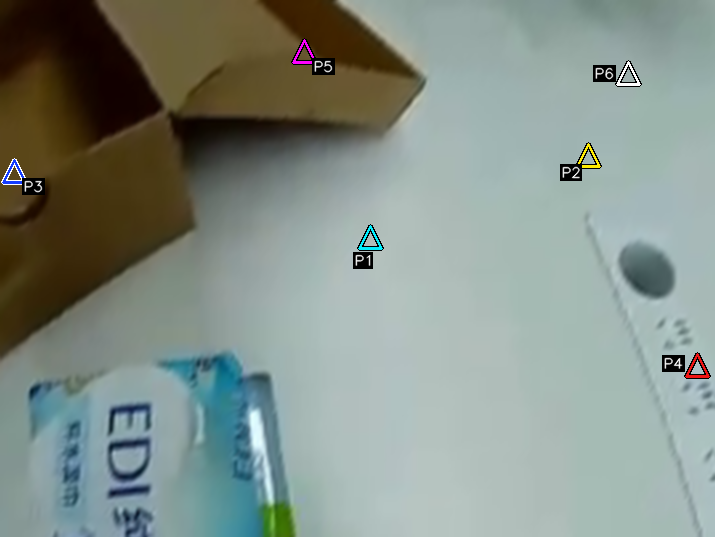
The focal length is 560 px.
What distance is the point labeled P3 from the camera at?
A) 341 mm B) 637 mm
A
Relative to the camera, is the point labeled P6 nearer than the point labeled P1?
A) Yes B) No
B
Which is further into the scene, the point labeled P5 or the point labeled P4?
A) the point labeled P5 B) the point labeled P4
A
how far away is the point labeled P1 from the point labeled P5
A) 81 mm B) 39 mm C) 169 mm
C
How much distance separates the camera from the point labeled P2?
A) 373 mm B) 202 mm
A
